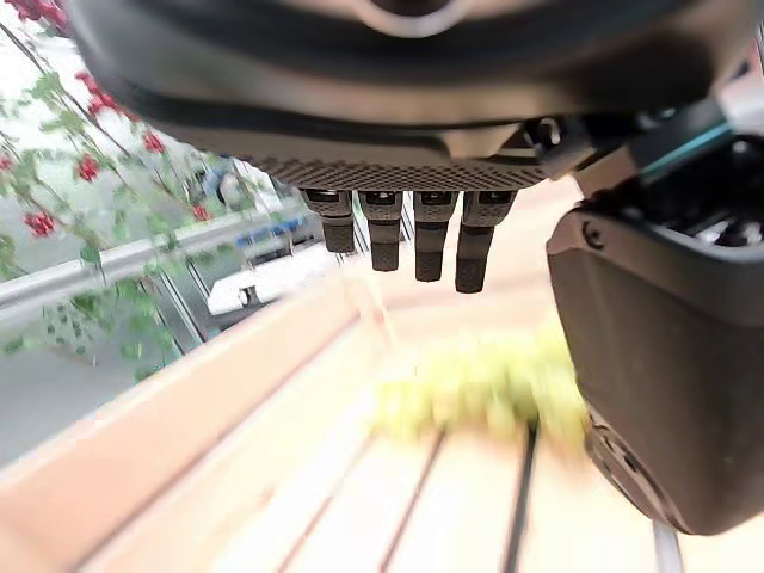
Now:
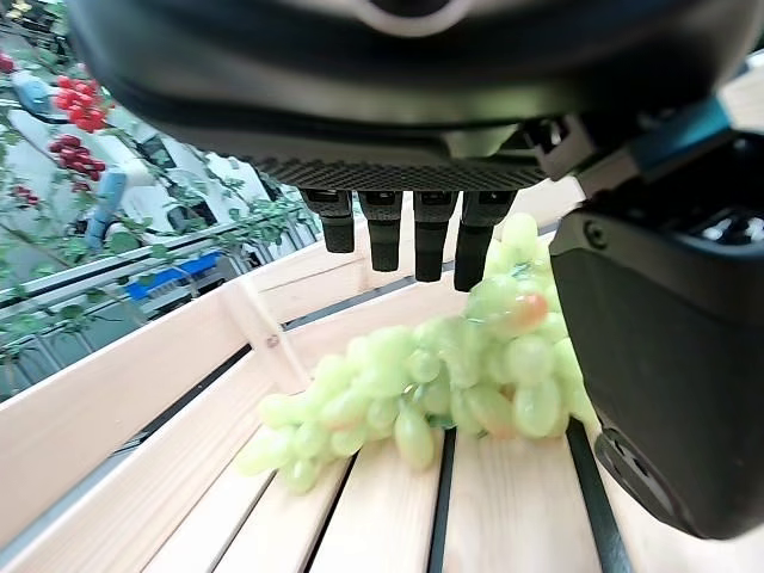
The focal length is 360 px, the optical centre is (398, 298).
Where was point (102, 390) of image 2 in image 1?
[254, 332]
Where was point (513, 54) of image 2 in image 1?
on the gripper
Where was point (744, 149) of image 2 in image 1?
on the gripper
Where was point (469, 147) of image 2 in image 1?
on the gripper
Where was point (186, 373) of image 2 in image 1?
[307, 324]
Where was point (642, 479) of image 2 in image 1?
on the gripper
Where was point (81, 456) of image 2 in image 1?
[242, 380]
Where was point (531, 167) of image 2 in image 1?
on the gripper
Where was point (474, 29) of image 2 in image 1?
on the gripper
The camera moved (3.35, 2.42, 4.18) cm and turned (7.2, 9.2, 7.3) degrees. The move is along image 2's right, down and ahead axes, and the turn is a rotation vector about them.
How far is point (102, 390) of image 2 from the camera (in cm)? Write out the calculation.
Same point in image 1: (254, 332)
Lens distortion: small
Corrected for the turn = (254, 332) rotated by (-7.2, -9.2, -7.3) degrees = (186, 407)
Parallax in x = 186 - 102 = 84 px
Pixels from centre = 186 - 398 = -212 px
Depth = (focal length × move right - pixels from centre × move ahead) / parallax = (360 × 3.35 - (-212) × 4.18) / 84 = (1206 - (-886.16)) / 84 = 2092.16 / 84 = 24.9 cm
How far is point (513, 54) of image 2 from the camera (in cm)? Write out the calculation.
Same point in image 1: it moves with the camera, so can't triangulate
Depth ≈ 4.5 cm
